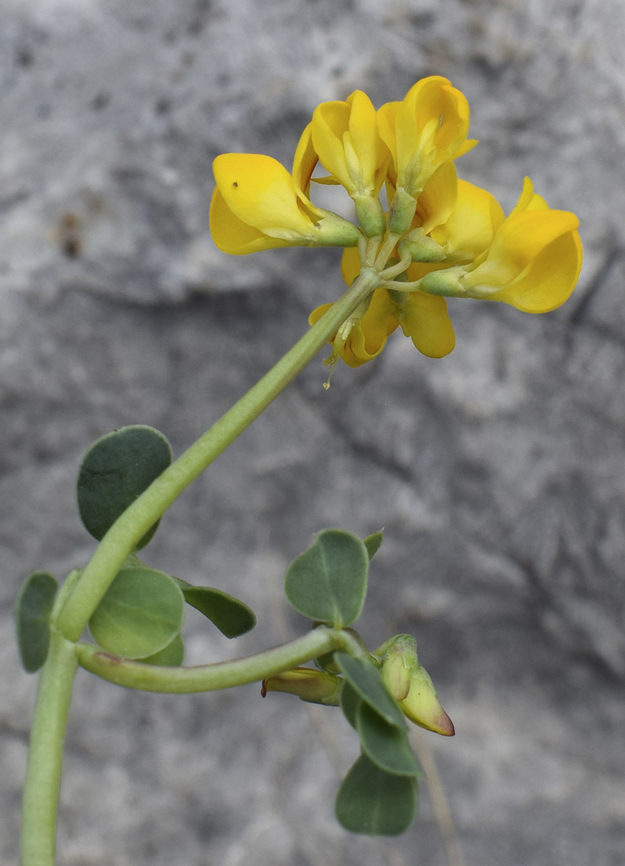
i need the depth for the yellow flower located at [508, 253]
approx. 8.1 centimeters
i need the depth for the yellow petal located at [429, 131]
approx. 8.2 centimeters
i need the depth for the green leaf located at [120, 476]
approx. 8.4 centimeters
i need the depth for the flower cluster
approx. 8.7 centimeters
i need the depth for the green stem located at [198, 460]
approx. 7.3 centimeters
